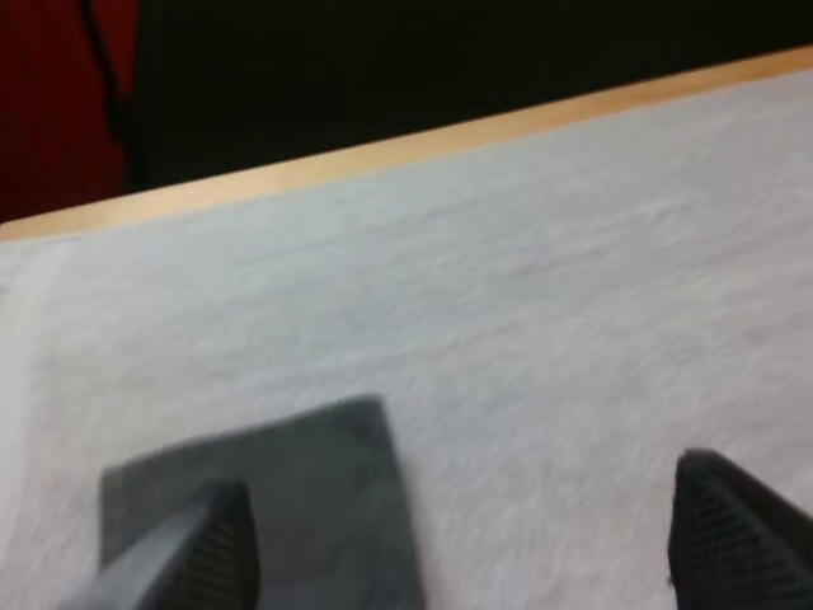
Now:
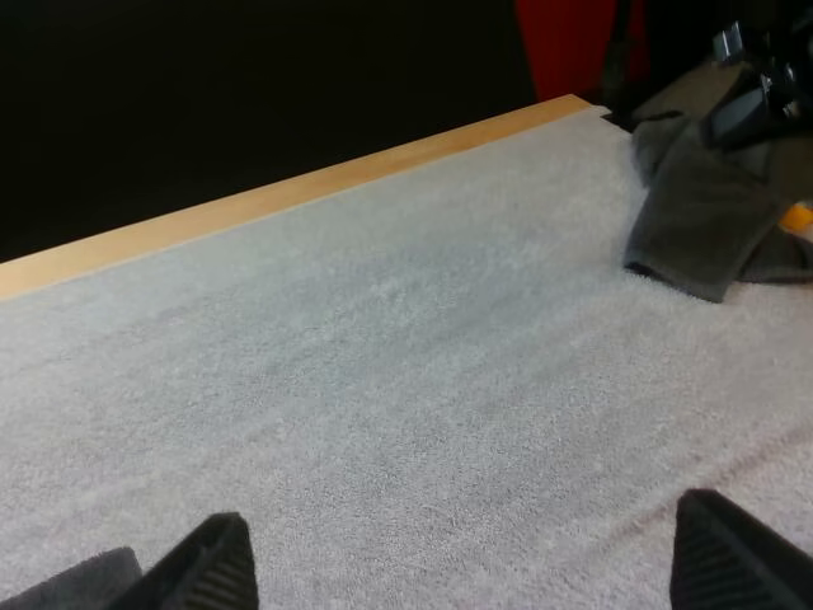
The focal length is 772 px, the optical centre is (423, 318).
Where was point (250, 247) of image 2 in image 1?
[519, 160]
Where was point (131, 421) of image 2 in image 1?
[393, 300]
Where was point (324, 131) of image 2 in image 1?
[608, 61]
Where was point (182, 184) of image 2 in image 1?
[462, 109]
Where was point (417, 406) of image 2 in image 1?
[675, 321]
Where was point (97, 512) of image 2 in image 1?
[355, 371]
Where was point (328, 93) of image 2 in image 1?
[616, 21]
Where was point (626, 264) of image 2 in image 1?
out of view
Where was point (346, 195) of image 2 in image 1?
[623, 118]
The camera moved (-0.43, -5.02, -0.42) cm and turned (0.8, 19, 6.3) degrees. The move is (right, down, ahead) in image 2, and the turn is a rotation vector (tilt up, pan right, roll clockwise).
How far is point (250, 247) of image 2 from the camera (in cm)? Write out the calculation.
In image 1: (519, 160)
Lens distortion: small
With the camera's turn undone = (519, 160) rotated by (-0.8, -19, -6.3) degrees = (243, 173)
Disparity in y = 173 - 247 = -74 px
Pixels from centre = 173 - 318 = -145 px
Depth = (focal length · move down - pixels from centre · move ahead) / disparity = (772 · (-5.02) - (-145) · (-0.42)) / (-74) = (-3875.44 - 60.9) / (-74) = -3936.34 / (-74) = 53.2 cm
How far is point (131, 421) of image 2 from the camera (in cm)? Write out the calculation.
In image 1: (393, 300)
Lens distortion: small
With the camera's turn undone = (393, 300) rotated by (-0.8, -19, -6.3) degrees = (122, 328)
Disparity in y = 328 - 421 = -93 px
Pixels from centre = 328 - 318 = 10 px
Depth = (focal length · move down - pixels from centre · move ahead) / disparity = (772 · (-5.02) - 10 · (-0.42)) / (-93) = (-3875.44 - (-4.2)) / (-93) = -3871.24 / (-93) = 41.6 cm
